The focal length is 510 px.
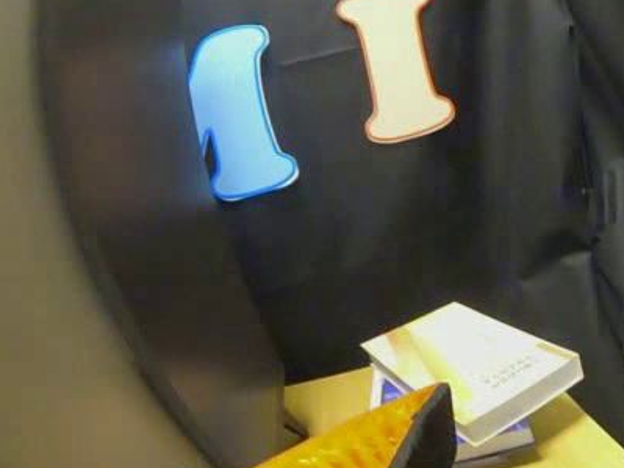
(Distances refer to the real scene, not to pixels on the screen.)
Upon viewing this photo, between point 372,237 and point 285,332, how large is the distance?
0.258m

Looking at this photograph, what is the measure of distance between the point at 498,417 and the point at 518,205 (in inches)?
21.41

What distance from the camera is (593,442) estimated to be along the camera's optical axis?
0.483 m

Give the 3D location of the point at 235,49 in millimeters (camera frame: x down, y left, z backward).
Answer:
(-317, 151, -767)

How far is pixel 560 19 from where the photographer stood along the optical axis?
2.505 ft

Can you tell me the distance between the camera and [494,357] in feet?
1.850

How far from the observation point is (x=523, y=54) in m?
0.821

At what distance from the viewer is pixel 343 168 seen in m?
0.862

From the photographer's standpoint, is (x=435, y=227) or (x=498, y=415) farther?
(x=435, y=227)

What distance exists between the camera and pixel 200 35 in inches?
30.93

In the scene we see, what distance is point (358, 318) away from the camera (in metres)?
0.925

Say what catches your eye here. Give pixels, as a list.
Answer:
- open cabinet door (121, 126)

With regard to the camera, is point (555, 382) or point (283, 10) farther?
point (283, 10)

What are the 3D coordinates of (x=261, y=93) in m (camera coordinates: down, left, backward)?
(-0.245, 0.096, -0.791)

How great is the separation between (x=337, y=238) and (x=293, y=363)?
0.283 m

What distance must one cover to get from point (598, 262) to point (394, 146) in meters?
0.467

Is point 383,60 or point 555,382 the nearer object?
point 555,382

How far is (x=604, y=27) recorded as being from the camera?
0.651 m
